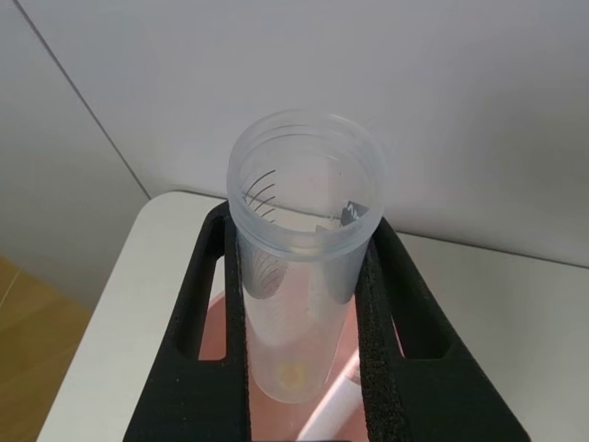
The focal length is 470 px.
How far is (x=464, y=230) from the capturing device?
31.9 centimetres

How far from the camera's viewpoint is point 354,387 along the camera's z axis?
0.24 m

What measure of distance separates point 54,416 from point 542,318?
1.092 feet

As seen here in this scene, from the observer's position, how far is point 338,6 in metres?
0.19

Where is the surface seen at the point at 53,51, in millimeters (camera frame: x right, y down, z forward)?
(-135, -95, 252)

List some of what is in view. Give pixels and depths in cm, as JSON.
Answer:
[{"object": "tube", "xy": [298, 301], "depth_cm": 11.2}]

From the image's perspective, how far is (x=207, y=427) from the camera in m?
0.07

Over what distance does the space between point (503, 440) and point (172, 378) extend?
50mm

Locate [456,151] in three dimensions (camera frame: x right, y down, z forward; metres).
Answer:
(0.083, -0.036, 0.250)

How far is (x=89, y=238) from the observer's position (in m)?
0.55

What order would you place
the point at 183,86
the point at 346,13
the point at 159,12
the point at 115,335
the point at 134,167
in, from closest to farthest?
the point at 346,13, the point at 159,12, the point at 183,86, the point at 115,335, the point at 134,167

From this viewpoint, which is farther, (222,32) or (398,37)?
(222,32)

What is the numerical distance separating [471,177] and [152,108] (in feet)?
0.63

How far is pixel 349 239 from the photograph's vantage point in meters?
0.10

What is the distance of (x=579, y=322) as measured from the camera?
30.6 cm

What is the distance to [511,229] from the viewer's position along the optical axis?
0.30m

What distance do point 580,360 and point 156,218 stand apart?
12.10 inches

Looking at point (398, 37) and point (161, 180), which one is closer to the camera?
point (398, 37)
